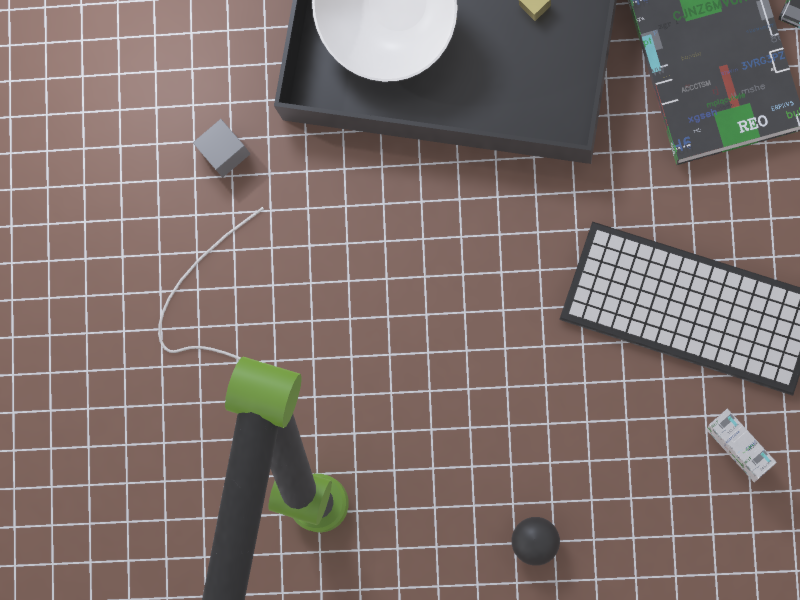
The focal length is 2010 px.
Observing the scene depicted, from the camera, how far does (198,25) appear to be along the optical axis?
262.2cm

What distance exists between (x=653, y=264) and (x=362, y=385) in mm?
394

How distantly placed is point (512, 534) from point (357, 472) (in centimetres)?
21.2

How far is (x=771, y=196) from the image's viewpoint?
99.03 inches

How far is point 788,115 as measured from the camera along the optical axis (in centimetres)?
249.9

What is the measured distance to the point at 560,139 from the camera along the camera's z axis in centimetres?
254.9

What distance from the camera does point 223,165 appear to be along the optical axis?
254.8 centimetres

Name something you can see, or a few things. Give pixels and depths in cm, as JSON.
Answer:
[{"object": "ball", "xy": [535, 541], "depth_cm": 241.8}]

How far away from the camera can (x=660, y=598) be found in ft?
8.043

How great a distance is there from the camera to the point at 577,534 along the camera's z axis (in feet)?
8.114

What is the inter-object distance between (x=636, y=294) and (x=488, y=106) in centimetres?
30.8

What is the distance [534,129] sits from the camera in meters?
2.555

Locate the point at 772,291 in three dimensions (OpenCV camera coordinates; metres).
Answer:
(0.459, -0.010, 2.480)

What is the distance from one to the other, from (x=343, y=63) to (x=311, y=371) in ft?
1.280

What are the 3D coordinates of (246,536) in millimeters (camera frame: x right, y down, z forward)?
(-149, 229, 1950)

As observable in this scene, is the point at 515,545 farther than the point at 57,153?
No
